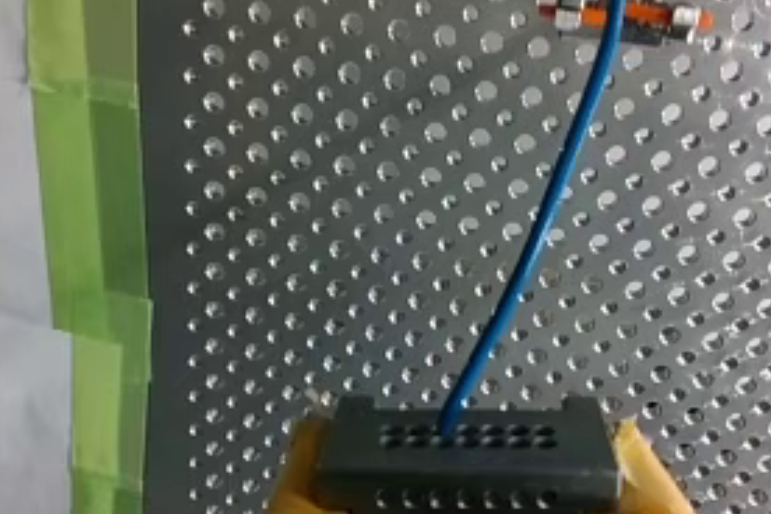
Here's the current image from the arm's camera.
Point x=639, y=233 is 0.0 centimeters above the table.
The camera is 37.4 centimeters above the table.
